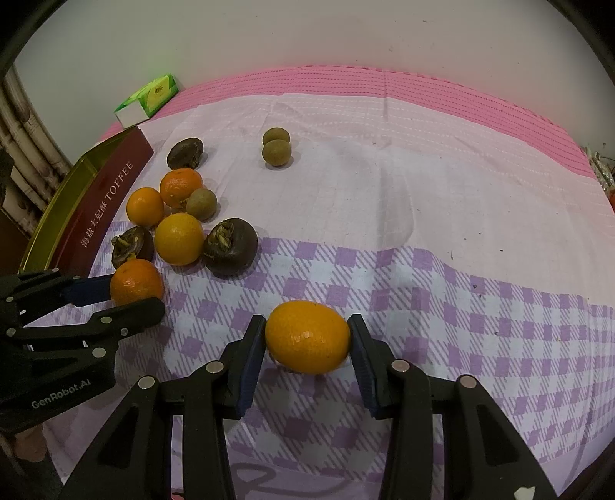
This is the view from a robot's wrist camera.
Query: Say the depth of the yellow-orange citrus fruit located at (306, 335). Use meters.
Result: 0.096
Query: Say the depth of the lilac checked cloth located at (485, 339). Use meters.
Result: 0.109
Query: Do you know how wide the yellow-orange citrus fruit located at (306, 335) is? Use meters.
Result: 0.039
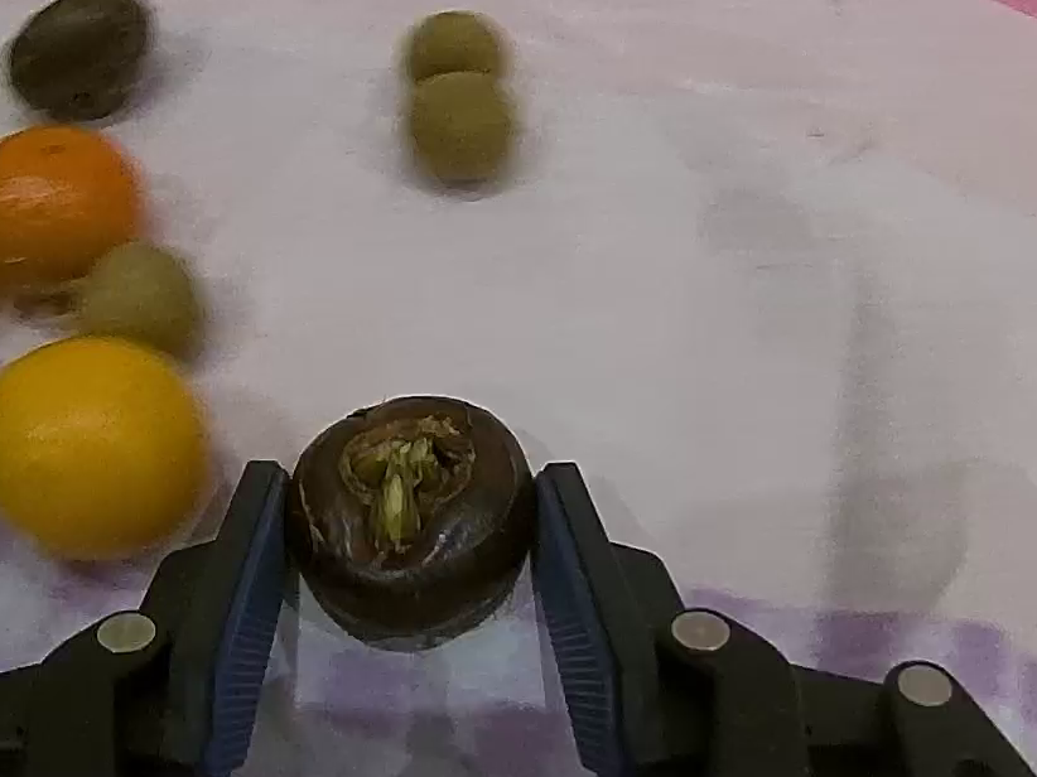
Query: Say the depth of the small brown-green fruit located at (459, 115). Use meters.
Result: 0.159
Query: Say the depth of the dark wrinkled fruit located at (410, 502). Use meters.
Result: 0.105
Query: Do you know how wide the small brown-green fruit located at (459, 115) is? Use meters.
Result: 0.023
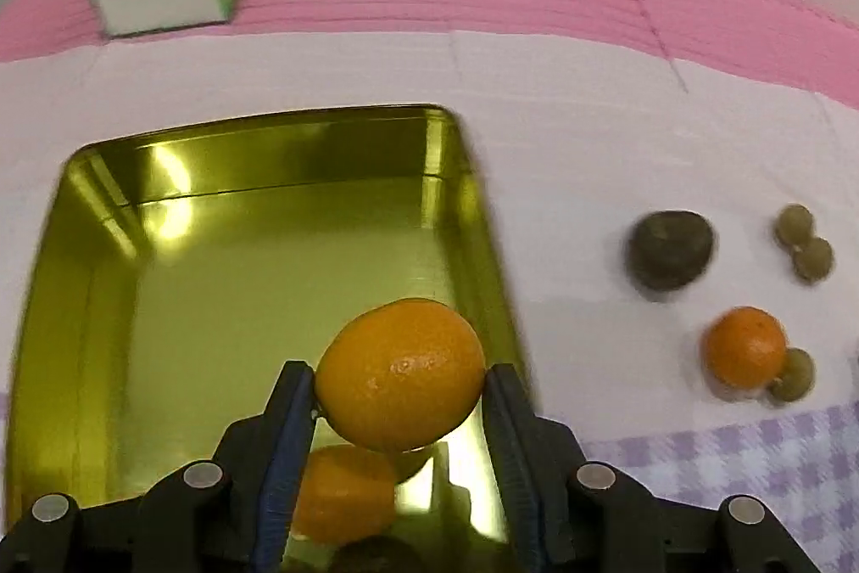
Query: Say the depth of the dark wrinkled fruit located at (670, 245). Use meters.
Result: 0.205
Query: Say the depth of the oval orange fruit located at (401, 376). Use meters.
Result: 0.107
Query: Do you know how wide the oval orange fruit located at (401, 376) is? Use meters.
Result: 0.038
